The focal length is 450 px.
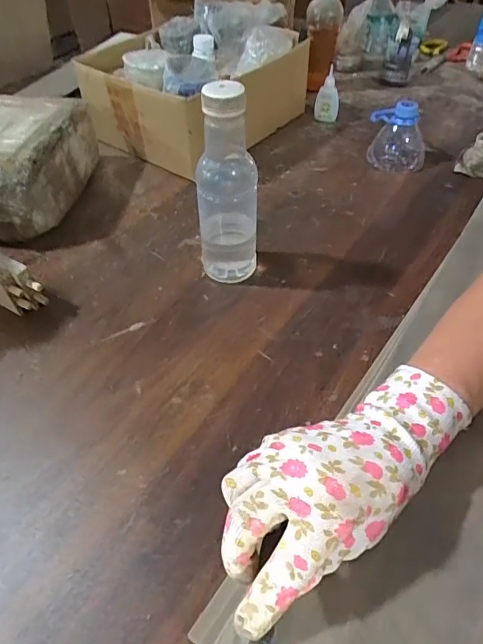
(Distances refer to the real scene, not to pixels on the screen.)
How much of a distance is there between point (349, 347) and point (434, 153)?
0.431 metres

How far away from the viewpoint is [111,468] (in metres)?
0.383

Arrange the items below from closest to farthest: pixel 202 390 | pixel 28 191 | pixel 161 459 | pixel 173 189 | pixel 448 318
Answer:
1. pixel 448 318
2. pixel 161 459
3. pixel 202 390
4. pixel 28 191
5. pixel 173 189

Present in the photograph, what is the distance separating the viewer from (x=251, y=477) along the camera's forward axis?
25.3 cm

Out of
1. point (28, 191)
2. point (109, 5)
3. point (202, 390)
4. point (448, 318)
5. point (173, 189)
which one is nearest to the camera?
point (448, 318)

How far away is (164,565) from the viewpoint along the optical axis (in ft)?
1.094

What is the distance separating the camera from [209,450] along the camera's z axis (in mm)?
393

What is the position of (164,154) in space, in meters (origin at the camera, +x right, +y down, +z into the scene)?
(-0.114, -0.248, 0.664)

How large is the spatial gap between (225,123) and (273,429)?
28.1 cm

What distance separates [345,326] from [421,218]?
0.763 ft

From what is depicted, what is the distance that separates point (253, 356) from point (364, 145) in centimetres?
48.5

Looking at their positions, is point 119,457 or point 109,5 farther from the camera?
point 109,5

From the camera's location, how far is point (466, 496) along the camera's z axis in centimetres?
29.4

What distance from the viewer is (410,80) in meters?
0.896

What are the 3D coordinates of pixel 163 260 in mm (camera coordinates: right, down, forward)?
(-97, -76, 555)

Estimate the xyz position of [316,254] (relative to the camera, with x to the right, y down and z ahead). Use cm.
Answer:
(9.5, -8.5, 56.5)

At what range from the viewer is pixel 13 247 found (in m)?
0.566

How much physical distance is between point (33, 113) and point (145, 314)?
0.331 m

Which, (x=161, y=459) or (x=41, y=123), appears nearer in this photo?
(x=161, y=459)

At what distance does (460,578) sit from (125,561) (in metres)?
0.230

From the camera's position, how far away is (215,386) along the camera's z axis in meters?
0.437

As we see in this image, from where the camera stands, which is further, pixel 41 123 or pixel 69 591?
pixel 41 123

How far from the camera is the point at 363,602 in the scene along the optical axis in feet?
0.823
